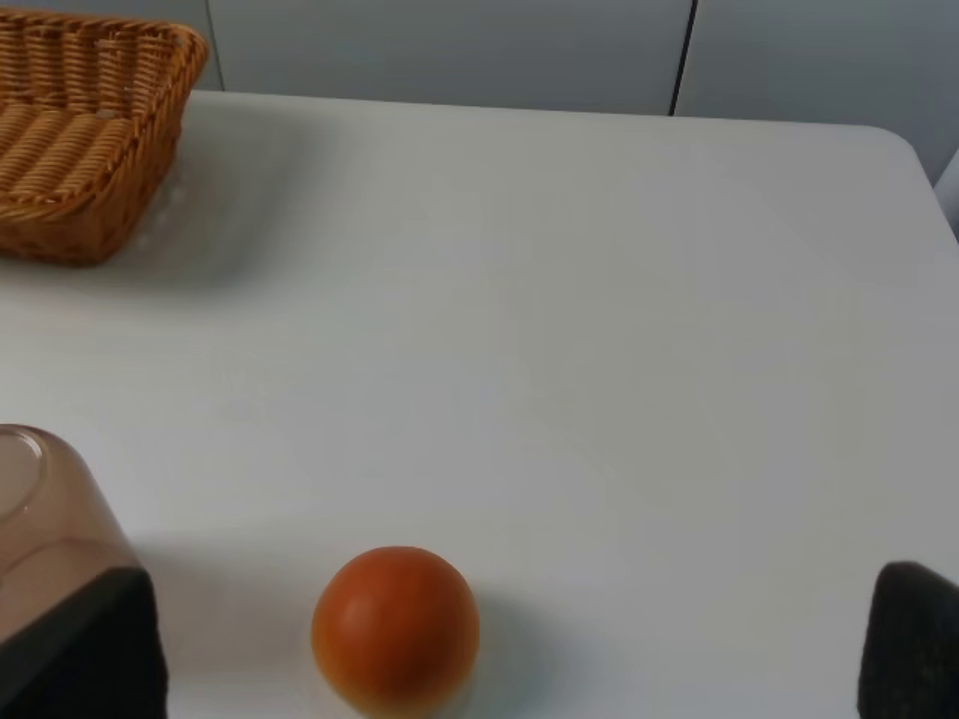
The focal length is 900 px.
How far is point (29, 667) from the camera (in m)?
0.090
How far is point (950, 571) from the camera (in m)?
0.421
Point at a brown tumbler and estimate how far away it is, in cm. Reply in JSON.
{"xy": [38, 511], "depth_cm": 31.8}
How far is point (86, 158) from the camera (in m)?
0.585
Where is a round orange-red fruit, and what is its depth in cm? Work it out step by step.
Location: (397, 623)
Edges: (310, 632), (478, 632)
Apparent size = 478 - 310 = 168 px
Actual size ≈ 6.4 cm
Distance = focal length · actual size / apparent size = 900 · 6.4 / 168 = 34.3 cm
